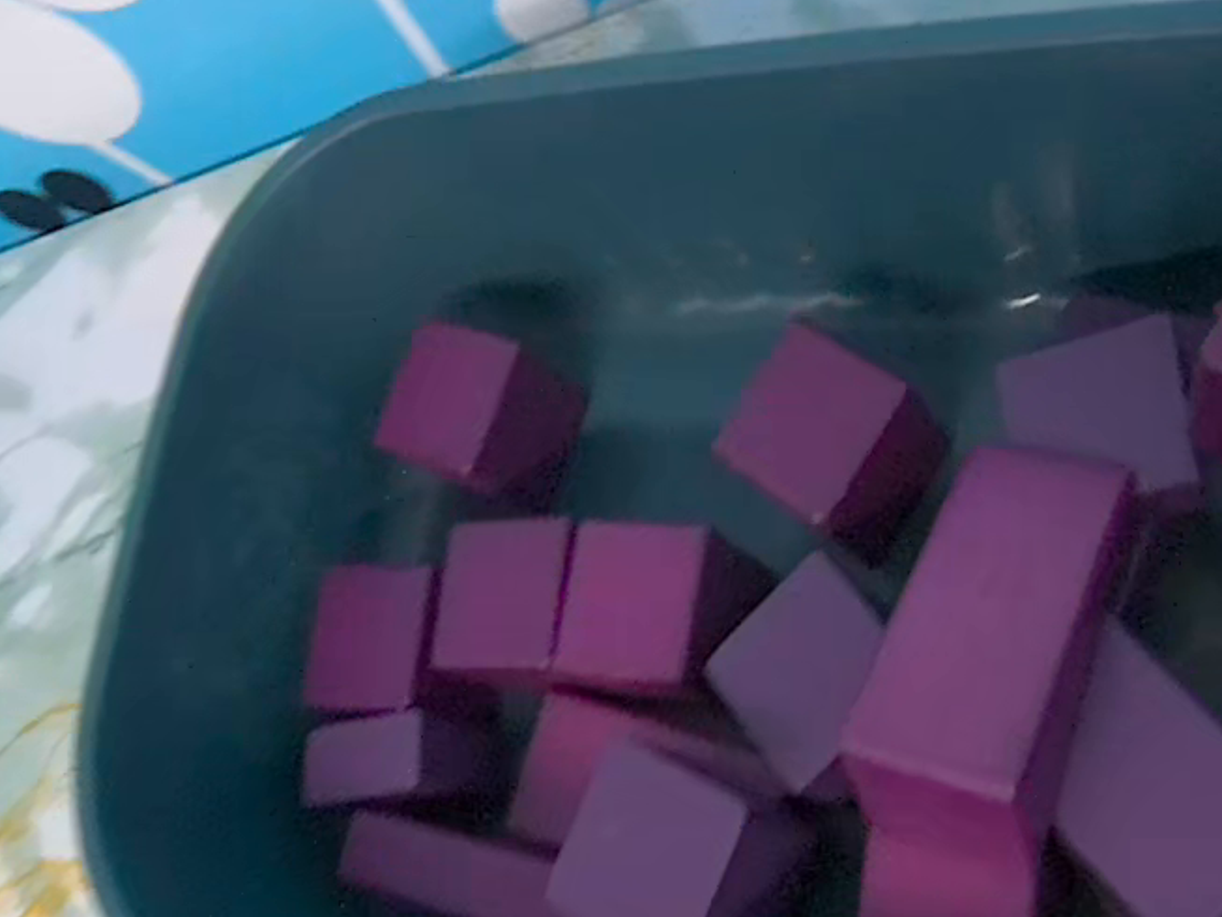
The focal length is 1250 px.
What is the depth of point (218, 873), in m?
0.245
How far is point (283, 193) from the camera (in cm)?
25.2
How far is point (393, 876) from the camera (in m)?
0.246
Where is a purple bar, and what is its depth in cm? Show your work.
Pixel: (992, 639)
Edge pixels: (930, 838), (1035, 451)
Span in pixels = √((1035 − 930)² + (838 − 451)²) = 401 px
Actual span ≈ 6.1 cm
Distance = focal length × actual span / span in pixels = 1250 × 6.1 / 401 = 19.0 cm
